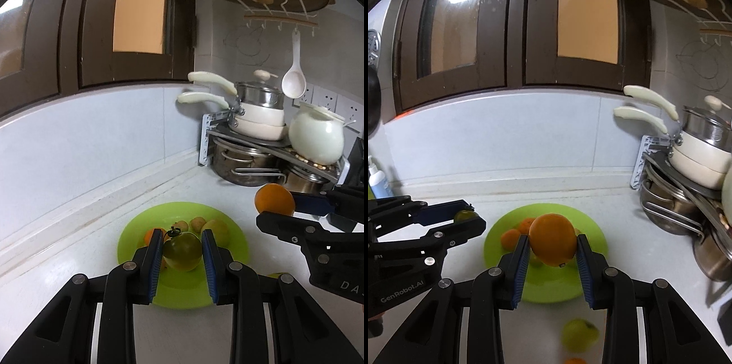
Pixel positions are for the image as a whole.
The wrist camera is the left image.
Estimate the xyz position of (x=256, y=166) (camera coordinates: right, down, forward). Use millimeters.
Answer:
(189, -41, 405)

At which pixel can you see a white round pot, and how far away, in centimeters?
(315, 140), 27.5 centimeters

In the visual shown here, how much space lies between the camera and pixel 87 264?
0.782 ft

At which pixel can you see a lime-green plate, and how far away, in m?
[128,246], 0.260 m

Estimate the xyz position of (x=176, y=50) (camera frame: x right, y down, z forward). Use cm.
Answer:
(-1.6, -37.8, 38.9)

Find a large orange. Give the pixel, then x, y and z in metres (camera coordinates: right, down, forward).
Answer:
(274,201), at (0.072, 0.014, 0.118)

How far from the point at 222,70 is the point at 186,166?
1.089 feet

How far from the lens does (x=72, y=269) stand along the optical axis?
0.732ft

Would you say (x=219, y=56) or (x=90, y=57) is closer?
(x=90, y=57)

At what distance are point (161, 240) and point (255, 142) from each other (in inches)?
14.02

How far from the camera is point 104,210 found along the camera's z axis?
13.38 inches

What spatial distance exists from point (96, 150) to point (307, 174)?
48.1 centimetres

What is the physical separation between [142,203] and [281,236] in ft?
1.07

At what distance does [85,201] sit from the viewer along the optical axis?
0.31 metres

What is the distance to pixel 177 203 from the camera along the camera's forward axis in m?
0.35

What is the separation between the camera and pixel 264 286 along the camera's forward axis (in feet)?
0.20

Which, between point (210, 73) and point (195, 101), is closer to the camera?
point (210, 73)

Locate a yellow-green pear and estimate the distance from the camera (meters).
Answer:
[217, 228], 0.261 meters

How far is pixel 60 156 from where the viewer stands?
9.48 inches

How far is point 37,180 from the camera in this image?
0.716 ft

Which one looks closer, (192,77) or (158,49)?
(192,77)

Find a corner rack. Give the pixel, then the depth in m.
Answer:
(267, 145), 0.372 m

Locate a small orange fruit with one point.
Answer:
[148,236]
